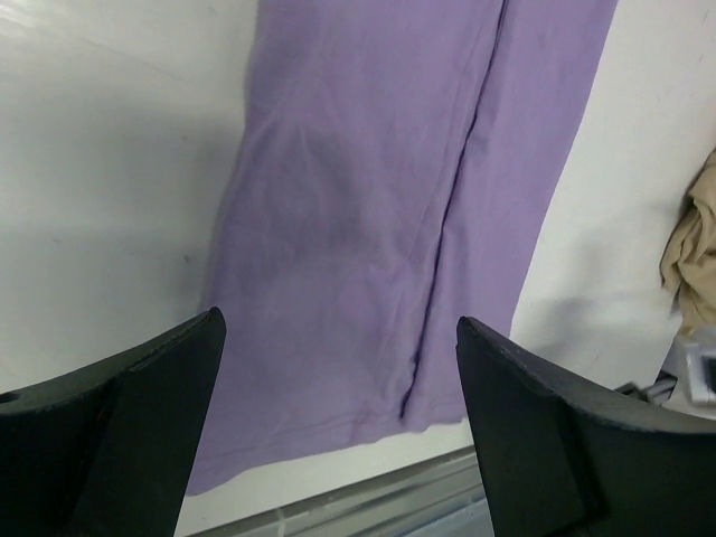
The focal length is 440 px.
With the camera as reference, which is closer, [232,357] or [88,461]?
[88,461]

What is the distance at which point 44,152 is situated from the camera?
0.494ft

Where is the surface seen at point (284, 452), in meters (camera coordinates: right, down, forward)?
(-0.044, 0.111, 0.266)

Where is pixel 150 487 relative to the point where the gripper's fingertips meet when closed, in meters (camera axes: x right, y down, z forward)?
(-0.041, 0.032, -0.050)

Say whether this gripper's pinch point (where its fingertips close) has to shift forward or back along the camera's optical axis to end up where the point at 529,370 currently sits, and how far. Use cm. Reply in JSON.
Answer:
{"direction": "back", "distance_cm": 5.4}

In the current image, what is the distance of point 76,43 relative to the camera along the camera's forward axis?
14.5cm

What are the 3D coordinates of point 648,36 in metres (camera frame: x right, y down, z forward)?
(0.221, -0.178, 0.328)

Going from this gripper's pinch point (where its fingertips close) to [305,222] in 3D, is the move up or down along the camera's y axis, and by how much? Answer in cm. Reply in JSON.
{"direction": "up", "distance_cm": 4.2}

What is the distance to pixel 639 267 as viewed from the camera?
0.467 metres

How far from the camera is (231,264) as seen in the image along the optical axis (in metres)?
0.202

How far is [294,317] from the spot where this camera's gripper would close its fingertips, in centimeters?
8.8

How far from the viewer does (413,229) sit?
0.837 ft

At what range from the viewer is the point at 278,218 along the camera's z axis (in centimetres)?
20.6

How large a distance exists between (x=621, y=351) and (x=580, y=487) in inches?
21.18

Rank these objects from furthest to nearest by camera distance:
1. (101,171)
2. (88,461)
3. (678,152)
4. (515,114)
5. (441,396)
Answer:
(678,152) > (441,396) > (515,114) > (101,171) > (88,461)

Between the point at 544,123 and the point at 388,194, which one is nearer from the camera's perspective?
the point at 388,194

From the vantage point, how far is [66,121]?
0.151 metres

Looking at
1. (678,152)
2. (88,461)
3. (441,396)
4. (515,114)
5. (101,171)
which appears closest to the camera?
(88,461)

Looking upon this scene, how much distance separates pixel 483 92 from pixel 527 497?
0.219 meters

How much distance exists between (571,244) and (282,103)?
28.5cm

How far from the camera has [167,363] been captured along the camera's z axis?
0.107 meters

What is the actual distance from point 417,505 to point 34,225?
352 millimetres

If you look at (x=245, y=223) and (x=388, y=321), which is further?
(x=388, y=321)

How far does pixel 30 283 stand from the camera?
0.531 ft

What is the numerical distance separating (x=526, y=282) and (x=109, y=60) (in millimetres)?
311

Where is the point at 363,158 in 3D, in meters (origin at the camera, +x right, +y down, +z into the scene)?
(0.003, -0.056, 0.219)

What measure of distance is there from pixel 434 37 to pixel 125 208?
0.166m
